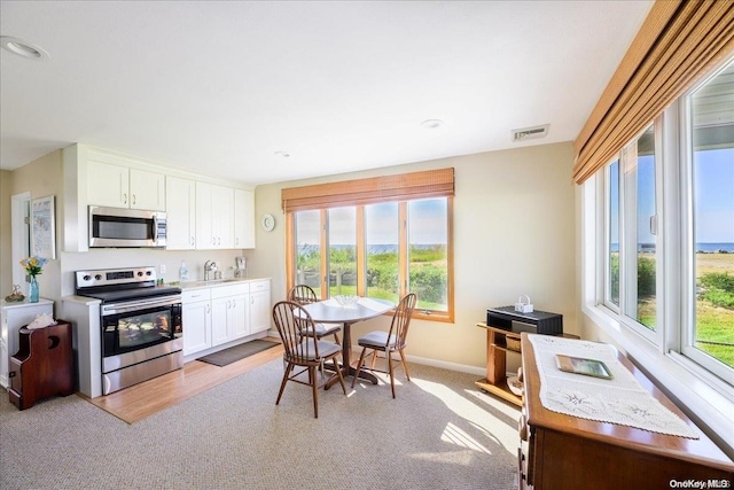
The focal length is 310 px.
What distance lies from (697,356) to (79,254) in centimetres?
483

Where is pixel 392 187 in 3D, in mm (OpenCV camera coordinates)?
(312, -693, 3699)

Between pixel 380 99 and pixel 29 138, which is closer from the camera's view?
pixel 380 99

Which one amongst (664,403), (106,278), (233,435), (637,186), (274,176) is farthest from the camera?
(274,176)

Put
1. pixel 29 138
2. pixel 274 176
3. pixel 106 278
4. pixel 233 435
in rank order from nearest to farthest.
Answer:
pixel 233 435 → pixel 29 138 → pixel 106 278 → pixel 274 176

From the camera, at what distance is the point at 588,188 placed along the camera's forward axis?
2.63 metres

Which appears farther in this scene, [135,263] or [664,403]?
[135,263]

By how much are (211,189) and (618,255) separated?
4571mm

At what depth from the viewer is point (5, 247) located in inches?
152

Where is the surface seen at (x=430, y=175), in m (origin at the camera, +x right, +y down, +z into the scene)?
(0.72, -0.80, 3.48)

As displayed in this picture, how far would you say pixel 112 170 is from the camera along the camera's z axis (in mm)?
3219

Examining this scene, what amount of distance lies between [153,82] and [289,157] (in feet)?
5.23

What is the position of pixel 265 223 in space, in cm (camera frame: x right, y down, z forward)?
(-158, -34, 476)

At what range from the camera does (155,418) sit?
246cm

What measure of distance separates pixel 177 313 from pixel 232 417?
5.10ft

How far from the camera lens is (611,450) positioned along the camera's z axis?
0.95m

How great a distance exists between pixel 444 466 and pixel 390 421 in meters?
0.57

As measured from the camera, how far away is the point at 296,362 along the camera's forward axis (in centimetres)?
266

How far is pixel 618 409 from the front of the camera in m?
1.12

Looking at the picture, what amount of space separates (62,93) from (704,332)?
12.1 ft

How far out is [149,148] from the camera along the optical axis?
305 cm

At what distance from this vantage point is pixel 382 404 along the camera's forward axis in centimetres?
268

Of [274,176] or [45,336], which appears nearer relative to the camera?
[45,336]
